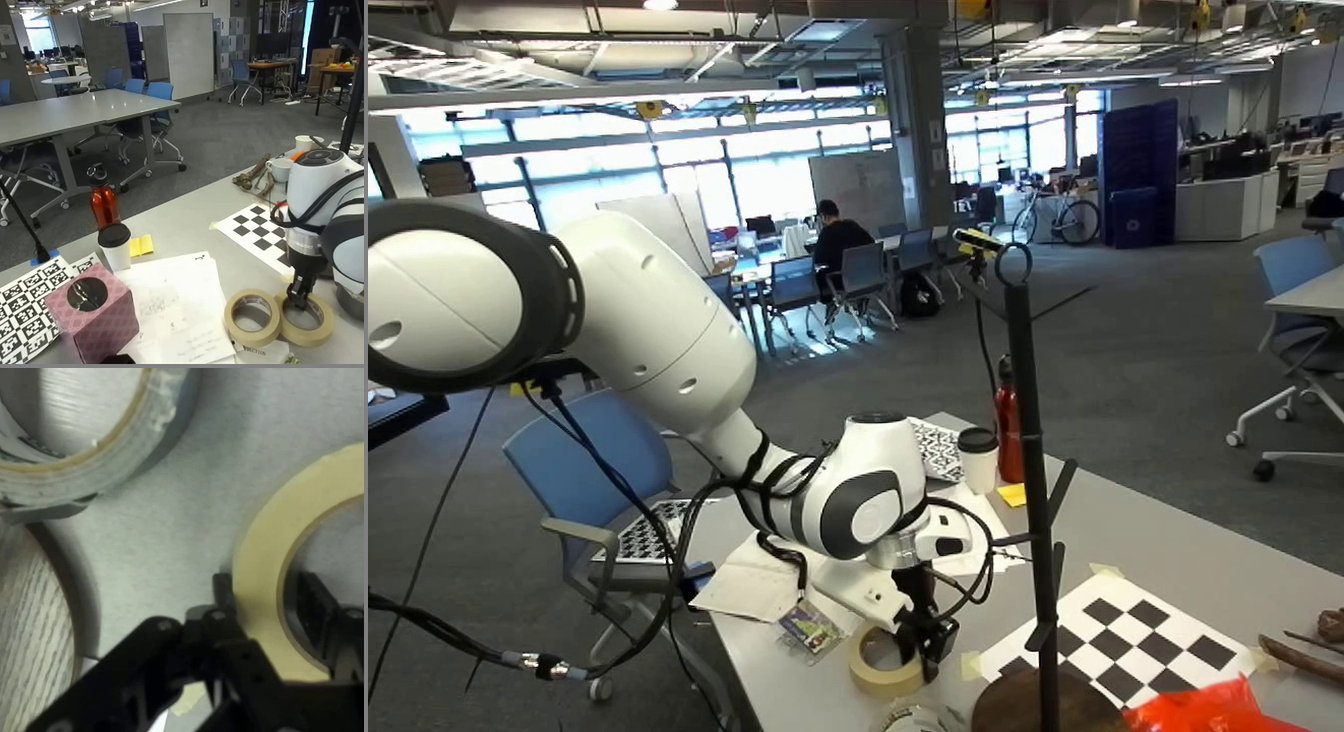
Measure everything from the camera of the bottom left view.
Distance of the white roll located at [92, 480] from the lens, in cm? Depth: 11.6cm.
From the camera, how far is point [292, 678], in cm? About 15.0cm.
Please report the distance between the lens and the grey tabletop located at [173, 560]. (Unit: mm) About 172mm.
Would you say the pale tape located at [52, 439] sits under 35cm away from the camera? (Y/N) Y.
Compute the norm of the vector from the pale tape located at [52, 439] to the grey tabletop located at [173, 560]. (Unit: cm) 7.5cm
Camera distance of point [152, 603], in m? Somewhere near 0.180m.
